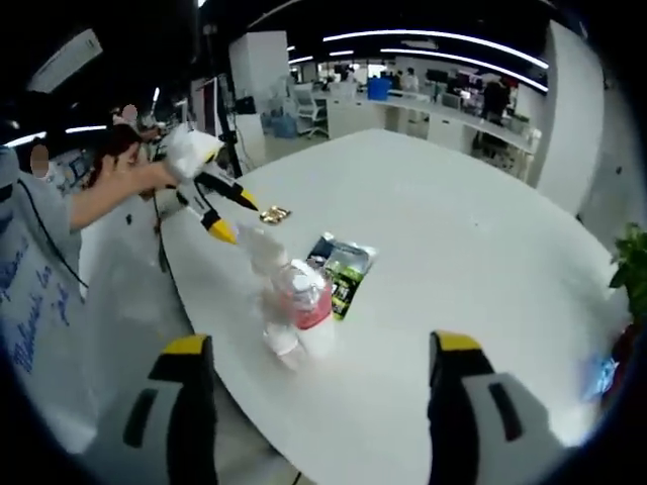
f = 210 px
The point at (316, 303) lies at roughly 17.3 cm from the camera.
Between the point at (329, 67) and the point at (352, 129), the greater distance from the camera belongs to the point at (329, 67).
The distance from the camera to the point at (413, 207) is 48.6 cm.
